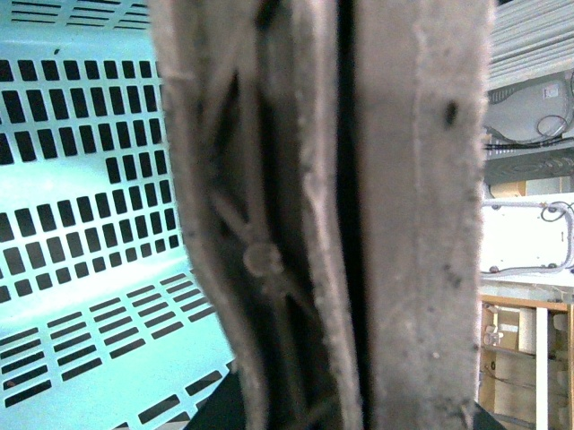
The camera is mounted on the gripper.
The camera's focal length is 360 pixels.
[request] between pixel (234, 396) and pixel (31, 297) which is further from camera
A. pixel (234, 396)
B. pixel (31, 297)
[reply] B.
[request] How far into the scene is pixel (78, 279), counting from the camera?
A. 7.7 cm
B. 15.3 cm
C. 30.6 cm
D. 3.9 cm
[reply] B.
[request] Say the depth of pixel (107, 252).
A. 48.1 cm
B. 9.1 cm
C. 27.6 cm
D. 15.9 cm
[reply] D.
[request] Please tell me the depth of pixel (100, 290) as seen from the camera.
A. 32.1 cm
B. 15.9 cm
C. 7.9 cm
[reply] B.
